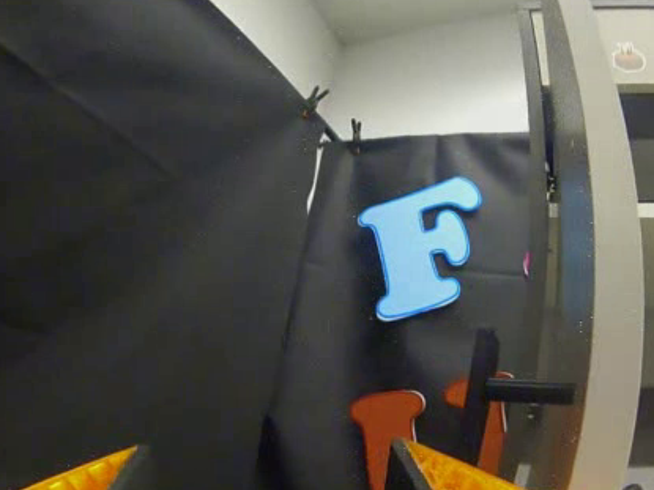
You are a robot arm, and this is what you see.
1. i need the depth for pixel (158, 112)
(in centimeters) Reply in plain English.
The camera sees pixel (158, 112) at a depth of 73.0cm.
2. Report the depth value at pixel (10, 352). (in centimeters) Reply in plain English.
The camera sees pixel (10, 352) at a depth of 52.4cm.
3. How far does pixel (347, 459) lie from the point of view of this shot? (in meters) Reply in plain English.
Along the camera's viewing axis, pixel (347, 459) is 0.825m out.
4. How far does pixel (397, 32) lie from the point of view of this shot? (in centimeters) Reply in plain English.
The camera sees pixel (397, 32) at a depth of 206.1cm.
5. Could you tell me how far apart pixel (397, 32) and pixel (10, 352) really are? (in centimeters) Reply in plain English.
Straight-line distance, pixel (397, 32) to pixel (10, 352): 208.1cm.
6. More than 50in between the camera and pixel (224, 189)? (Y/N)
N
